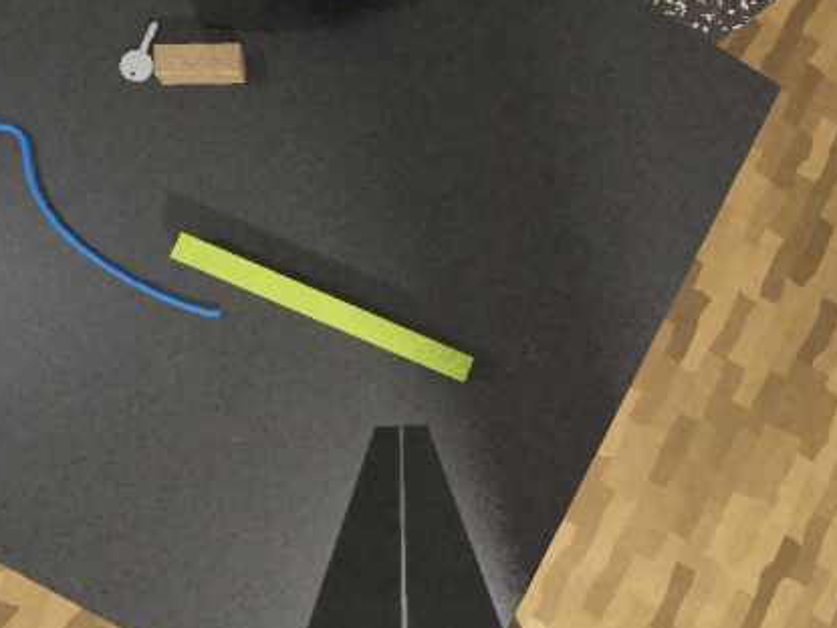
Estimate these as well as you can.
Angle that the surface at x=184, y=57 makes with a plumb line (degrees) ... 90
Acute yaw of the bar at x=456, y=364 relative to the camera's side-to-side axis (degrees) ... 23
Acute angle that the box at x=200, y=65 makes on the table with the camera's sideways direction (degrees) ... 4
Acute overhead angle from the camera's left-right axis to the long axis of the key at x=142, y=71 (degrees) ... 79
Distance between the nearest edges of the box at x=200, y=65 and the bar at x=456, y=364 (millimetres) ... 134
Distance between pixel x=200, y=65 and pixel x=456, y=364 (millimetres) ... 328
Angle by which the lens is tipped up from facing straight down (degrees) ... 8
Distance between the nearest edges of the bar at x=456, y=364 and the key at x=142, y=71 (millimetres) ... 142
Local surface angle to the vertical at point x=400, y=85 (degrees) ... 90
